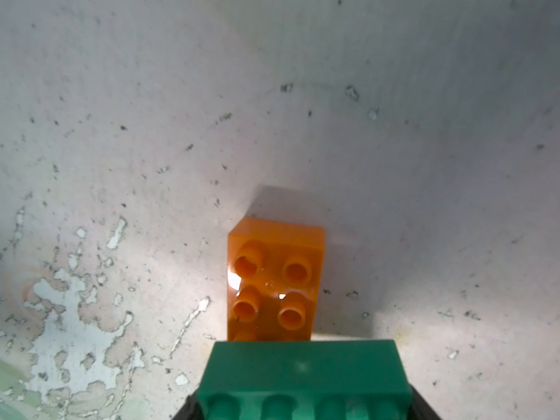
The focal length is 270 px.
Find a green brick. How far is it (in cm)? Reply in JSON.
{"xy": [290, 399], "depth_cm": 7.5}
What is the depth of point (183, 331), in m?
0.13
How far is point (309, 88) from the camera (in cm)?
9.1
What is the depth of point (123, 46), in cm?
9.2
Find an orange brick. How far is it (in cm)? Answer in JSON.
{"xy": [274, 251], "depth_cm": 8.6}
